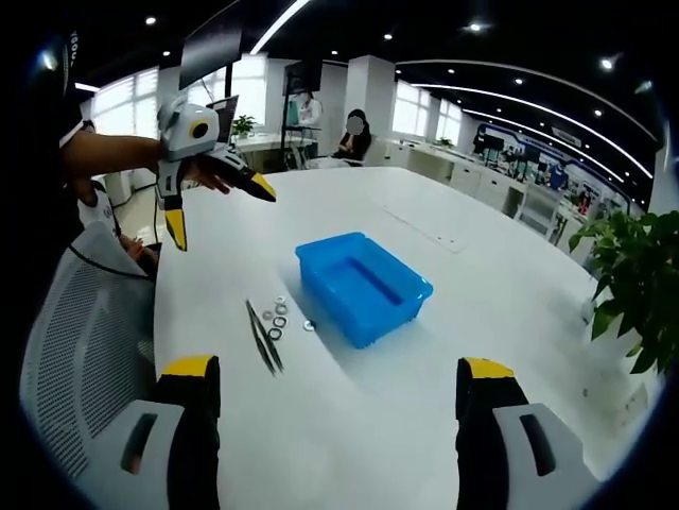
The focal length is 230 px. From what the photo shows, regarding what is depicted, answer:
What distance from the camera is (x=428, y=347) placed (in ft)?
0.842

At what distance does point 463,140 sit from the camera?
17.925ft

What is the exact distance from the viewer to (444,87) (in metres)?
3.896

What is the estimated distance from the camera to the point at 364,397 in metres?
0.199

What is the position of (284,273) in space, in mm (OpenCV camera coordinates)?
(-92, 22, 355)

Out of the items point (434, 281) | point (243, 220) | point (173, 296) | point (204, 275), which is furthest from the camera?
point (243, 220)

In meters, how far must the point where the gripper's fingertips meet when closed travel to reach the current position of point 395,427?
0.123

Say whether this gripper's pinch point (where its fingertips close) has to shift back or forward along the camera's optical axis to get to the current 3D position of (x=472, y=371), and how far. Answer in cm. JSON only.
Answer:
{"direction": "back", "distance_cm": 4.1}

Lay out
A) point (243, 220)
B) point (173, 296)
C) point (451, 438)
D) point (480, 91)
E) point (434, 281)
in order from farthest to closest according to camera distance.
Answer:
point (480, 91)
point (243, 220)
point (434, 281)
point (173, 296)
point (451, 438)

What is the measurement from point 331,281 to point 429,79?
583.6 cm

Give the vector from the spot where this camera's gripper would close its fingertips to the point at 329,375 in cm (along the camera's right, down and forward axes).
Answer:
(-1.7, 6.3, 9.4)

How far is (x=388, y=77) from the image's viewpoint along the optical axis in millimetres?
3471

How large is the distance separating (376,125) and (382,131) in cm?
20.6

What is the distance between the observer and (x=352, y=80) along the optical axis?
339.2 cm

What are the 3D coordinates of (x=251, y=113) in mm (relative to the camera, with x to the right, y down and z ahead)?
(-1612, -2626, 3175)

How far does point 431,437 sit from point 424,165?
134.60 inches

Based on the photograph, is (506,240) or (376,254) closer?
(376,254)

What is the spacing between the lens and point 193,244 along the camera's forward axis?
39.7 cm

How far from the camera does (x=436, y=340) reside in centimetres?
26.6

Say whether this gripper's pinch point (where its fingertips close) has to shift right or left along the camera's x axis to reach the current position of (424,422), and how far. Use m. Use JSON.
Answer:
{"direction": "right", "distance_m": 0.081}

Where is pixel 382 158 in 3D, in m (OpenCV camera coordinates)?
(0.824, -2.050, 4.202)

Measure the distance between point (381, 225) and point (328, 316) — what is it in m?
0.312

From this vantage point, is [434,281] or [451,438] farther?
[434,281]

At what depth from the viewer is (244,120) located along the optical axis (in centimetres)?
269.5

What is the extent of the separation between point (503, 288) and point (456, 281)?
116 millimetres

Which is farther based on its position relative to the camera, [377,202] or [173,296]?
[377,202]

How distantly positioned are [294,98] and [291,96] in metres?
0.044
